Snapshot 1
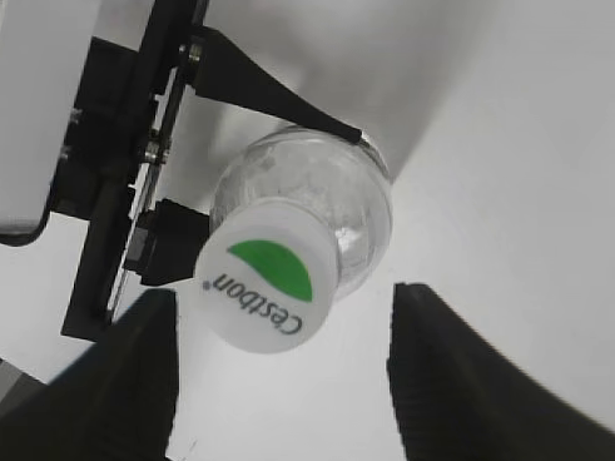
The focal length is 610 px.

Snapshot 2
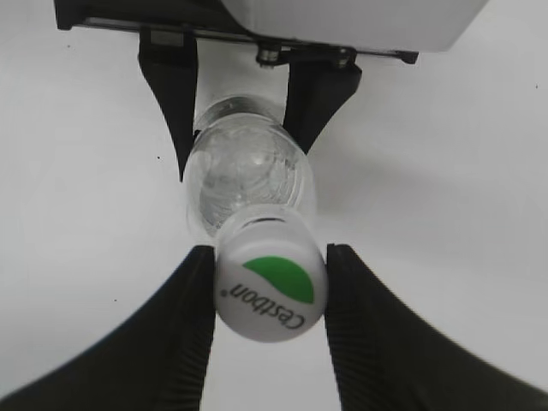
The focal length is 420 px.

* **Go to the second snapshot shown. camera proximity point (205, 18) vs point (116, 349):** point (116, 349)
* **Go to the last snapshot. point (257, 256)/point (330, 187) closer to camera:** point (257, 256)
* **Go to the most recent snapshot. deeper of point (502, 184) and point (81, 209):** point (502, 184)
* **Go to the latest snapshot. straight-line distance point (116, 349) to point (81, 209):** 8.7 inches
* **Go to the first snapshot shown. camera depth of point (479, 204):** 11.5 inches
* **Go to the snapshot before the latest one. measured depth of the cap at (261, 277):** 5.0 inches
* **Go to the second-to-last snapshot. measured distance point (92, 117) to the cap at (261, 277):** 3.7 inches
